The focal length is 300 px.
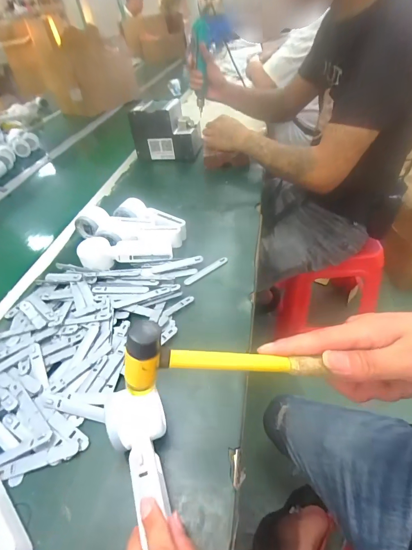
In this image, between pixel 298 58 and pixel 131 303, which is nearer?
pixel 131 303

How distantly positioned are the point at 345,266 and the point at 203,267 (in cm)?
62.5

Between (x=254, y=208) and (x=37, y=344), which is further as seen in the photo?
(x=254, y=208)

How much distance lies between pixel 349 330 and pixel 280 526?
72.1 centimetres

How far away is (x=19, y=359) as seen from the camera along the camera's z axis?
0.416 metres

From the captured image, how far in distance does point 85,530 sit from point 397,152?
0.967 m

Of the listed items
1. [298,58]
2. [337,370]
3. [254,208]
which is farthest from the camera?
[298,58]

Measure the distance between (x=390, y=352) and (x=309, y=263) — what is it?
0.658 meters

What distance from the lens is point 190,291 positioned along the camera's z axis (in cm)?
50.3

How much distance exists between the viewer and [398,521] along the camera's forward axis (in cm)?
38.6

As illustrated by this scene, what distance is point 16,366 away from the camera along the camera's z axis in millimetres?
413

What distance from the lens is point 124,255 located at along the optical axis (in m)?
0.557

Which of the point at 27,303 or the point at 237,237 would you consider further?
the point at 237,237

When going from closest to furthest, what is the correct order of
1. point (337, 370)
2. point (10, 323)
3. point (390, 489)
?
point (337, 370) < point (390, 489) < point (10, 323)

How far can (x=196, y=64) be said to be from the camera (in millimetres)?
806

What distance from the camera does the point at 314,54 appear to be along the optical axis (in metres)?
0.917

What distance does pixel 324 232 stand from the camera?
0.861 m

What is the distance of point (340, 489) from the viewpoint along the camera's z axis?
1.558 ft

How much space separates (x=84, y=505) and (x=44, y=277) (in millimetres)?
393

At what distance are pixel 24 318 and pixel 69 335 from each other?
0.106 metres

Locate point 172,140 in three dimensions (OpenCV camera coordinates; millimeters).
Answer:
(-100, -403, 909)

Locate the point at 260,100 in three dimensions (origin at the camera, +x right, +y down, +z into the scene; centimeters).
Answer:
(18.3, -58.3, 101.2)

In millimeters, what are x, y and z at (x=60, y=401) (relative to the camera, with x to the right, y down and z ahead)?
(-178, 155, 371)
